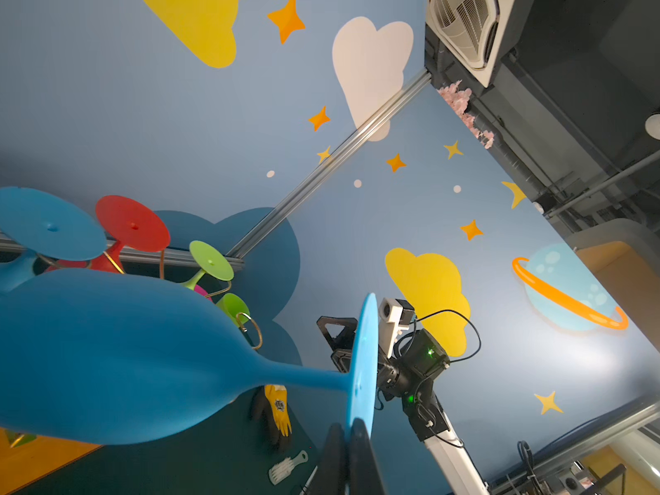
Relative to the camera, the surface at (418, 83) sits at a depth of 0.861 metres.
The camera's distance to the surface at (596, 331) comes out to 0.678 metres.
Measured from the camera, the farther of the surface at (367, 413) and the surface at (303, 241) is the surface at (303, 241).
